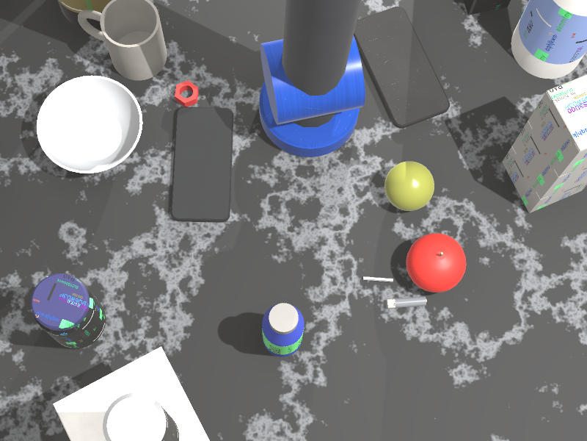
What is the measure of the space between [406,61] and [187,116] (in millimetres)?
274

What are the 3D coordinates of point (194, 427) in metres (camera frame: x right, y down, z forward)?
(-0.095, 0.199, 0.965)

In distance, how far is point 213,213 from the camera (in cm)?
114.9

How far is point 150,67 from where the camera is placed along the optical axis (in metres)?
1.182

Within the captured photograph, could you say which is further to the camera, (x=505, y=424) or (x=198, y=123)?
(x=198, y=123)

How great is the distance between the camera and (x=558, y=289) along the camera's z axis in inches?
44.89

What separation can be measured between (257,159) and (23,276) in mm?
300

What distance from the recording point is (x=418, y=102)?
1.196 metres

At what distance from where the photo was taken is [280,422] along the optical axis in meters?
1.089

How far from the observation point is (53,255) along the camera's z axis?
1.139 m

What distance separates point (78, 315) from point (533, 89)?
60.4 cm

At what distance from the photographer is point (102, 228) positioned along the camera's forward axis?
1.149 metres

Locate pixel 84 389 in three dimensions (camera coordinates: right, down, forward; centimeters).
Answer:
(-20.3, 16.4, 97.3)

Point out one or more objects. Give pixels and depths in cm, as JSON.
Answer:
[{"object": "battery", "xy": [406, 302], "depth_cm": 112.1}]

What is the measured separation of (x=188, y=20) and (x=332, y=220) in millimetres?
309

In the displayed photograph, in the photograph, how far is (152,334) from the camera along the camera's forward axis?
3.656ft

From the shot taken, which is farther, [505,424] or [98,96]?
[98,96]
